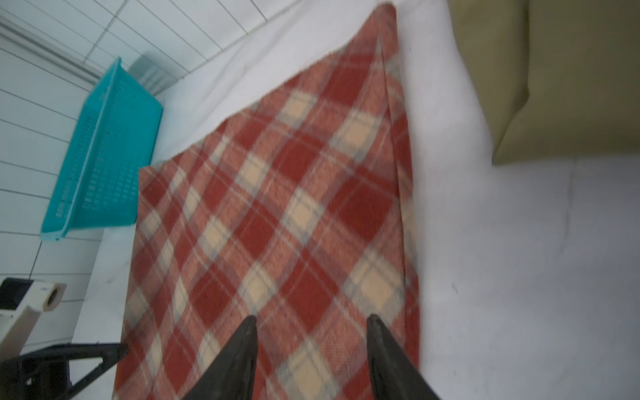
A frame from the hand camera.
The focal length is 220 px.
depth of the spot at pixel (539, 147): 4.7 in
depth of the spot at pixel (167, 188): 16.4 in
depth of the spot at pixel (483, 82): 6.1 in
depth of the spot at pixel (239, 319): 9.7 in
